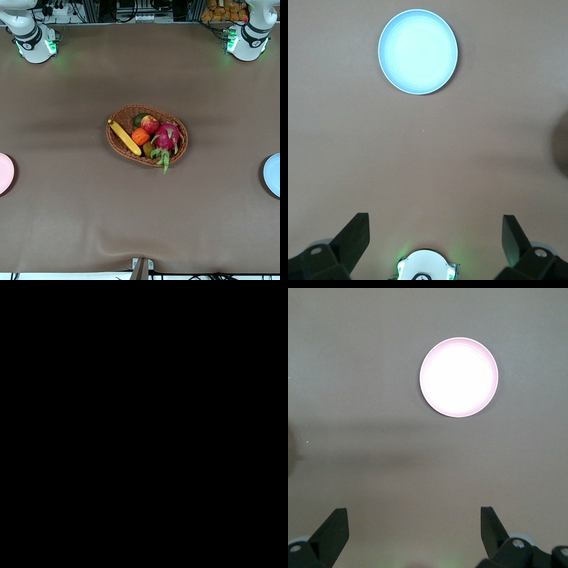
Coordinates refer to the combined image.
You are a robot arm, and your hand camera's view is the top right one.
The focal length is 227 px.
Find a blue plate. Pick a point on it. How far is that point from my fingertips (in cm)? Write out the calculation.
Where the fingertips would meet: pixel (435, 228), depth ≈ 16.4 cm
Blue plate: pixel (418, 51), depth ≈ 57.0 cm
Forward = object depth − fingertip depth = 57.0 − 16.4 = 40.6 cm
Right of the fingertips ≈ -7.0 cm
Down from the fingertips ≈ -29.2 cm
Total distance = √(forward² + right² + down²) = √(40.6² + (-7.0)² + (-29.2)²) = 50.5 cm
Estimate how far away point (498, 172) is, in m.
0.648
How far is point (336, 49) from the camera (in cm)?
58.5
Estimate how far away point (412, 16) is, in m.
0.545
